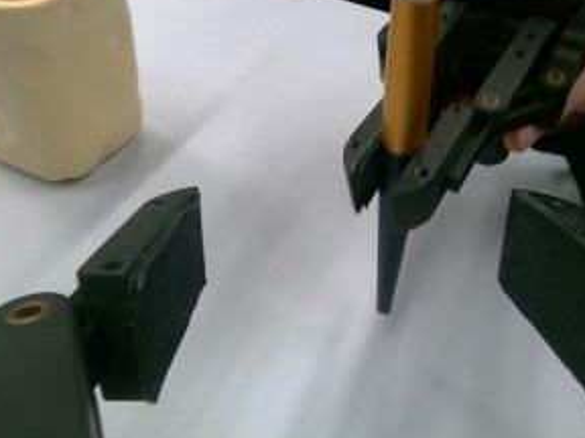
From the cup located at (23,31) to the makeup brush located at (411,118) it is seven inches.
Of the gold ferrule located at (411,43) and the cup located at (23,31), the lower depth value goes to the gold ferrule.
